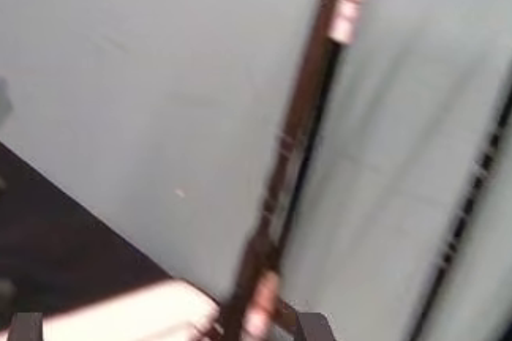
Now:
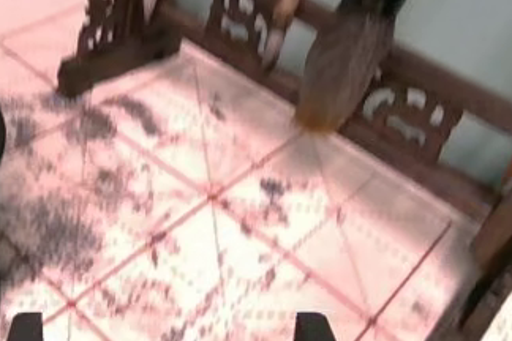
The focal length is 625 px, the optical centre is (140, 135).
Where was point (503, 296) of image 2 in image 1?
out of view
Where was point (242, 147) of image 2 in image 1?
out of view
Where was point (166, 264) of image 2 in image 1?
out of view
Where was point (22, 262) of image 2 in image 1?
out of view
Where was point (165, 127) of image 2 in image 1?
out of view
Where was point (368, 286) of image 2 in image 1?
out of view
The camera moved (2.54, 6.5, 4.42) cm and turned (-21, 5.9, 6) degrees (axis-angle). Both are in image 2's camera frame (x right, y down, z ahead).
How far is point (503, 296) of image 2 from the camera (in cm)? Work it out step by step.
Match in image 1: out of view, so can't triangulate
Depth: about 25.7 cm
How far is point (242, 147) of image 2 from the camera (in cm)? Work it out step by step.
Match in image 1: out of view, so can't triangulate
Depth: about 37.2 cm
